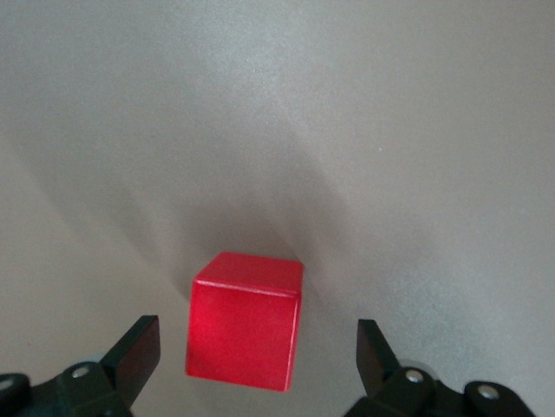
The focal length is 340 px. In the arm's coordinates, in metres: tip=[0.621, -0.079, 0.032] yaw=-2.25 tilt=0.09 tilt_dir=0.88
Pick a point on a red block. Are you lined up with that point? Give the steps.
Red block: pixel (245, 299)
Going straight down, the gripper lands at: (258, 339)
Gap right in the image ≈ -0.004 m
Gap up in the image ≈ 0.025 m
Image right, in the arm's axes = (cos(yaw), sin(yaw)) = (cos(-2.25), sin(-2.25)) = (-0.628, -0.778)
Image up, in the arm's axes = (-sin(yaw), cos(yaw)) = (0.778, -0.628)
Move = gap right × image right + gap up × image up = -0.004 × (-0.628, -0.778) + 0.025 × (0.778, -0.628) = (0.022, -0.013) m
New position = tip + move = (0.621, -0.079) + (0.022, -0.013) = (0.643, -0.092) m
Distance to move = √(0.022² + (-0.013)²) = 0.026 m
Lined up (within 0.02 m)? 0.026 ≥ 0.02, so no
